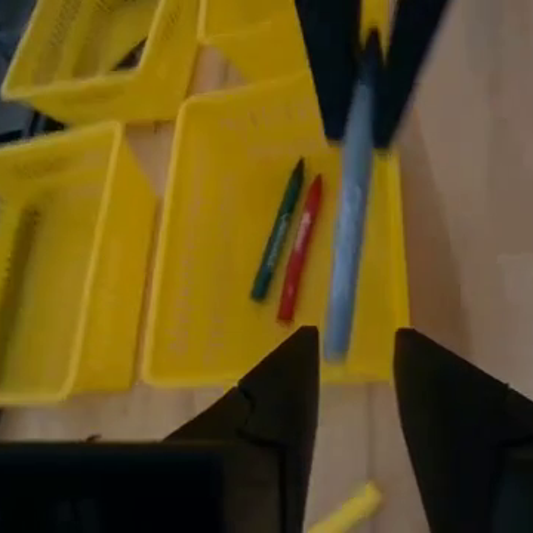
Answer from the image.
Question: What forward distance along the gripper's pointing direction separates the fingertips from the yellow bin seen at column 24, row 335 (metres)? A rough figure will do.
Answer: 0.17m

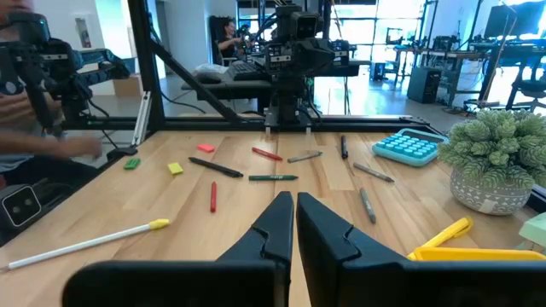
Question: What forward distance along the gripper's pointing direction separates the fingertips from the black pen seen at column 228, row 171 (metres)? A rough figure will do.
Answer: 0.38m

